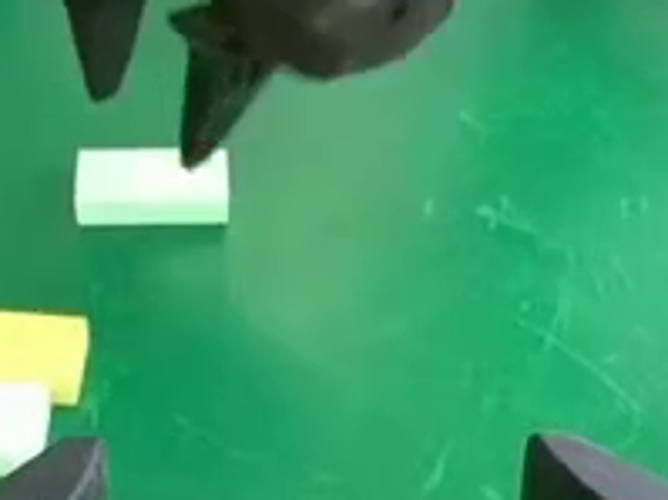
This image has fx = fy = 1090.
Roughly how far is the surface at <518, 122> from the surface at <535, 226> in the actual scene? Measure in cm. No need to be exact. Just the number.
6

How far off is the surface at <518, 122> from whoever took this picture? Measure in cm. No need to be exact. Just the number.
50

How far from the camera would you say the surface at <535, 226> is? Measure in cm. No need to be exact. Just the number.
45

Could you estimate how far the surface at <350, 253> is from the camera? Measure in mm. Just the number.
434

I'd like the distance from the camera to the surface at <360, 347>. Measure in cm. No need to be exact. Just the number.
40

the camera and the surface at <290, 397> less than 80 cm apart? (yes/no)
Yes.

